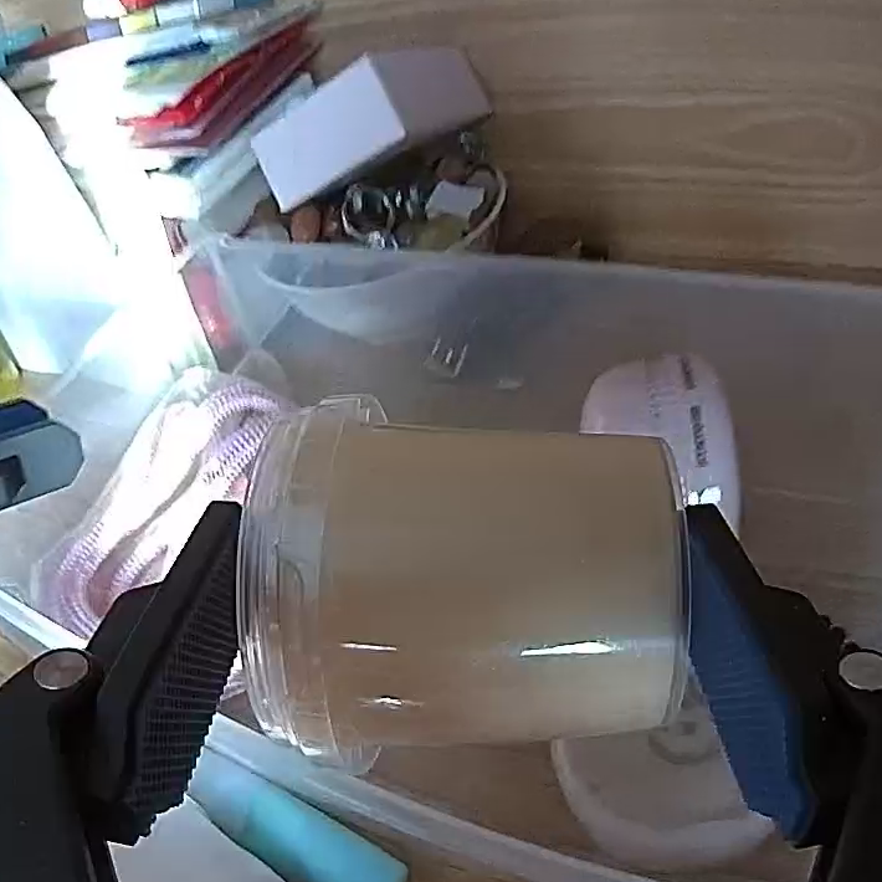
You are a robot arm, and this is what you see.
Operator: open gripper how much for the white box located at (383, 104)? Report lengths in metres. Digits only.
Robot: 0.037
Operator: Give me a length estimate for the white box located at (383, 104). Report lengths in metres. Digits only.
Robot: 0.098
